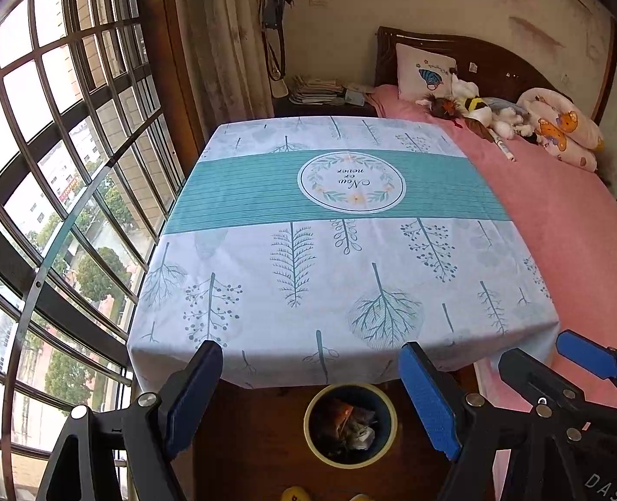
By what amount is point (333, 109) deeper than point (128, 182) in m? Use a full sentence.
Compared with point (128, 182), point (333, 109) is farther from the lens by 0.603 m.
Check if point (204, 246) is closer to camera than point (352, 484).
yes
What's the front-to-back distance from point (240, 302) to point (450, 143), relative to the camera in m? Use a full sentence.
Compared with point (240, 302), point (450, 143) is farther from the lens by 0.288 m.
